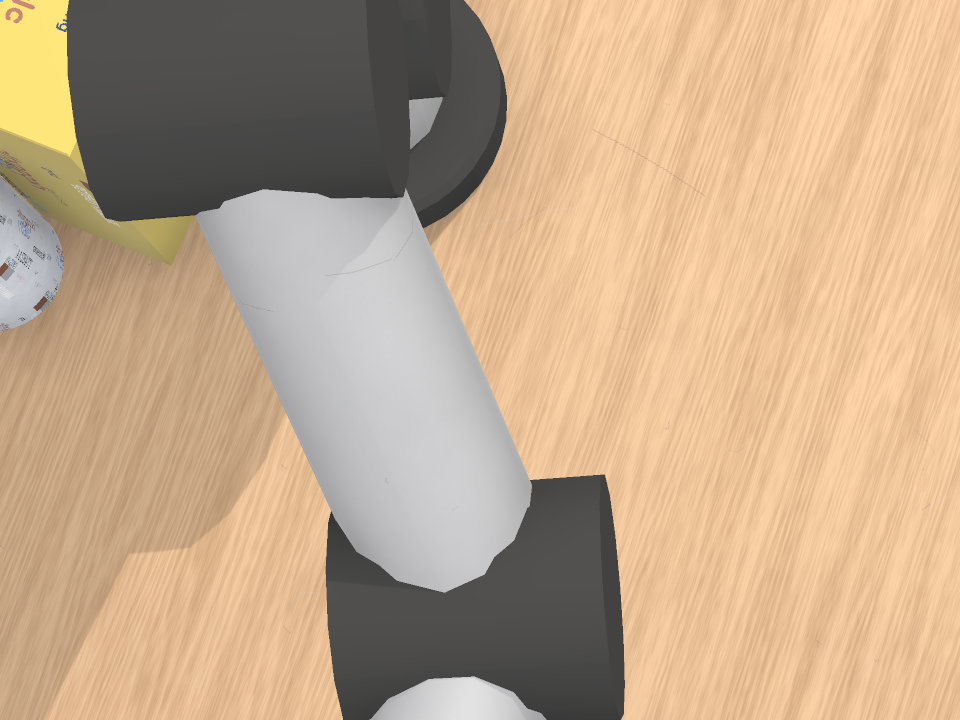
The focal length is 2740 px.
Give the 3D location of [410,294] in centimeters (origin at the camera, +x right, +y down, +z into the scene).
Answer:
(-2.7, -2.5, 105.0)

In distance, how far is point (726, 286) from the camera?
133.3 cm

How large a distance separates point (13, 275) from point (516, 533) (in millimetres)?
341

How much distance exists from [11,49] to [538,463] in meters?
0.32

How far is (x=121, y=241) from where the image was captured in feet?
4.47

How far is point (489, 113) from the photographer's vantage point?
133.2 centimetres

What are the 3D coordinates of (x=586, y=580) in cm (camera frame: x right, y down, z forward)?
(4.2, 8.7, 108.2)

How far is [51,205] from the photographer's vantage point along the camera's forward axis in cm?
134.4

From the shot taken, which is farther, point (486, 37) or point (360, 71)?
point (486, 37)

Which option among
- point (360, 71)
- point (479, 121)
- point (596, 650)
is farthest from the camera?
point (479, 121)

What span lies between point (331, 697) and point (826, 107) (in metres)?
0.38

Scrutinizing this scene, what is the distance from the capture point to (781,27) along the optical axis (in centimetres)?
135.9

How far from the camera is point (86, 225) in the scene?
1359mm

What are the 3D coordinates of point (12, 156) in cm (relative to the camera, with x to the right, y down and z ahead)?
(-21.4, -9.3, 125.1)

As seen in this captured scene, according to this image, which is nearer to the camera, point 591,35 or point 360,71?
point 360,71

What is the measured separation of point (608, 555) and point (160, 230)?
32.9 cm

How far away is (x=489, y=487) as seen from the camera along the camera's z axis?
1083 mm

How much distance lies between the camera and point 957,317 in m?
1.32

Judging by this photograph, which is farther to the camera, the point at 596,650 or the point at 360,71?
the point at 596,650

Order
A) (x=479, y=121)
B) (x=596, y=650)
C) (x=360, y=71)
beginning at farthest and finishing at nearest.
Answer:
(x=479, y=121) → (x=596, y=650) → (x=360, y=71)

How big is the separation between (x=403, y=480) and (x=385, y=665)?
0.08 meters

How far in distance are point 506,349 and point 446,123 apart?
0.11 meters

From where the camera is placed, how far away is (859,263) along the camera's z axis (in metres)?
1.33
